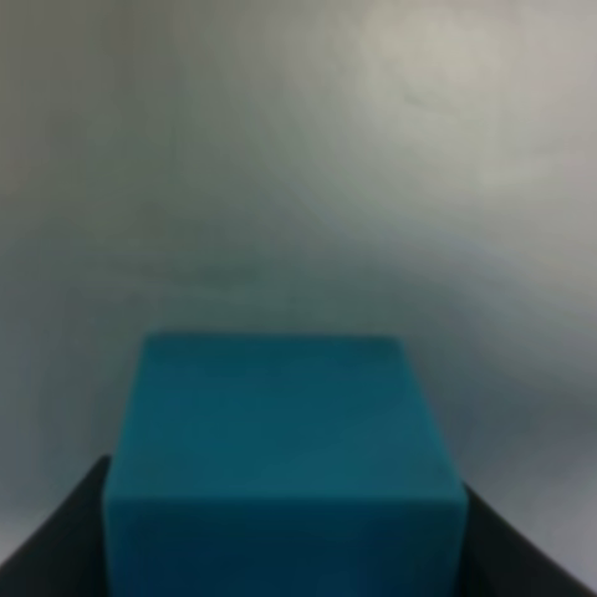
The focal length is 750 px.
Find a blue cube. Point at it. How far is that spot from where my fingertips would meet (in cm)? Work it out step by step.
Where the fingertips would meet: at (272, 487), depth ≈ 12.4 cm
Blue cube: at (284, 460), depth ≈ 9.3 cm
Forward = object depth - fingertip depth = 9.3 - 12.4 = -3.1 cm
Right of the fingertips ≈ 0.1 cm
Down from the fingertips ≈ -1.1 cm
Distance = sqrt(forward^2 + right^2 + down^2) = sqrt((-3.1)^2 + 0.1^2 + (-1.1)^2) = 3.3 cm
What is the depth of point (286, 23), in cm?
9.7
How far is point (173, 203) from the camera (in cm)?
10.6
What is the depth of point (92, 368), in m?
0.118
